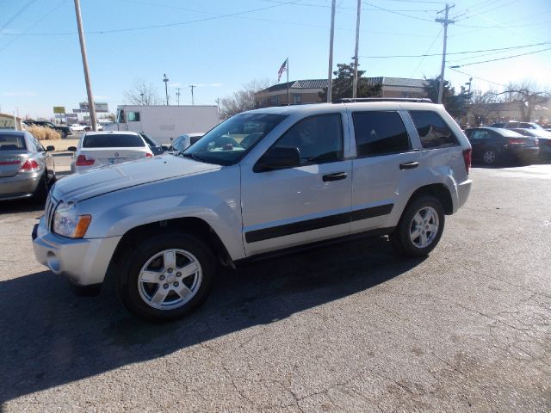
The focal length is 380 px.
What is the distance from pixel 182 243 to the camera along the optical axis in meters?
3.20

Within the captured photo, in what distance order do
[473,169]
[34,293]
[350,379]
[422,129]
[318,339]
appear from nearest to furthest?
1. [350,379]
2. [318,339]
3. [34,293]
4. [422,129]
5. [473,169]

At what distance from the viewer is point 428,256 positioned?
4836 mm

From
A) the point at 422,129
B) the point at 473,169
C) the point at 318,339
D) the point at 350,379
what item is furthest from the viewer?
the point at 473,169

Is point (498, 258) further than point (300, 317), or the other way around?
point (498, 258)

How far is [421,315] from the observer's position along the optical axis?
3387 millimetres

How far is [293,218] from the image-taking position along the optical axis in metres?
3.65

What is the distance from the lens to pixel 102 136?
9.63 metres

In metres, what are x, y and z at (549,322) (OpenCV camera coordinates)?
(2.37, 1.00, 3.27)

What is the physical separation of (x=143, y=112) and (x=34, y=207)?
54.4ft

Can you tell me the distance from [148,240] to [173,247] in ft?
0.68

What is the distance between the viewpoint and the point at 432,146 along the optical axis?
462 centimetres

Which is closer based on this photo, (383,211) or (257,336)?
(257,336)

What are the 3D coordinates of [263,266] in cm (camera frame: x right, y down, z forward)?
(-14, 72, 453)

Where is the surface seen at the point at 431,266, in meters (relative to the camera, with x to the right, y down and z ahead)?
(1.87, 0.72, 4.53)

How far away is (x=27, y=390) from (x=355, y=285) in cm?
292

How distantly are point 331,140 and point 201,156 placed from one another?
1.36 meters

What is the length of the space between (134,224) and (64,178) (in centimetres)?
134

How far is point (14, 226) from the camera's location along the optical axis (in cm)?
624

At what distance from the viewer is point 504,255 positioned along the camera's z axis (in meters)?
4.88

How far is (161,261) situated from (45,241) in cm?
96

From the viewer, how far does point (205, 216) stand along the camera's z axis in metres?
3.22

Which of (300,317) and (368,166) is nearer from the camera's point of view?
(300,317)
